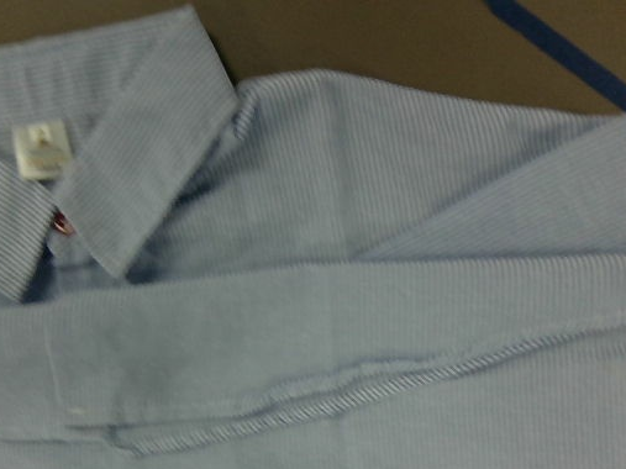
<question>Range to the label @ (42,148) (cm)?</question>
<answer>27.0</answer>
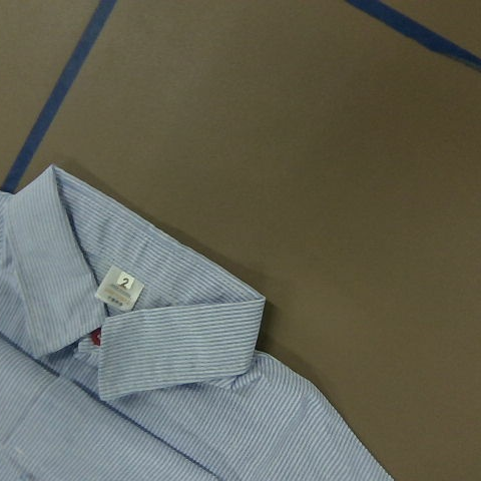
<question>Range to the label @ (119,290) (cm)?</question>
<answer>30.4</answer>
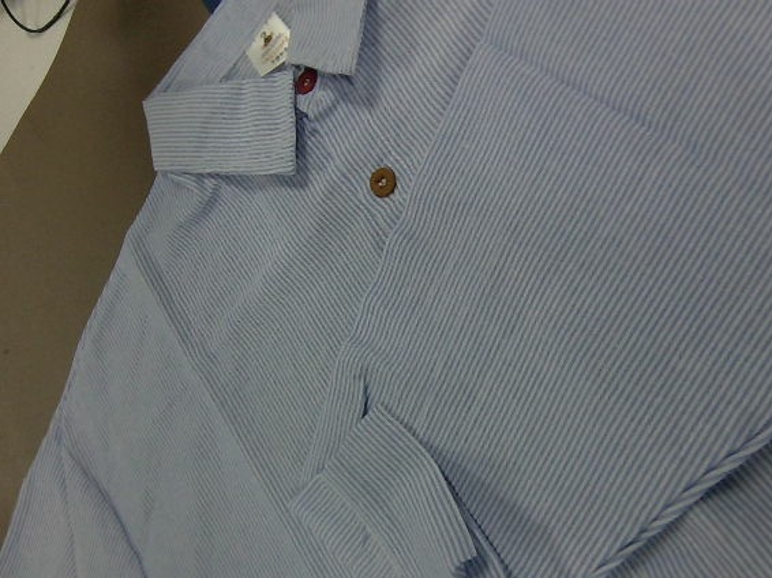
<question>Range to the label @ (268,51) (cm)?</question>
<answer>32.2</answer>
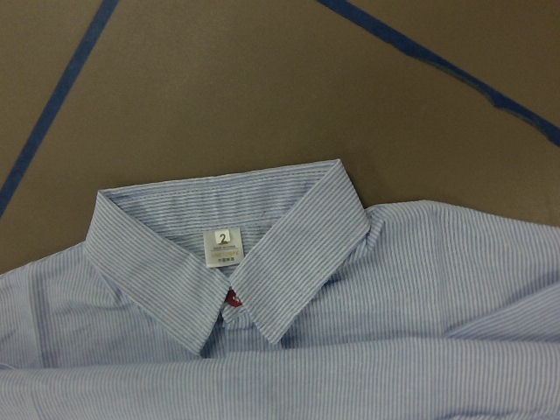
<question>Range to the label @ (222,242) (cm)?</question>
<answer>27.1</answer>
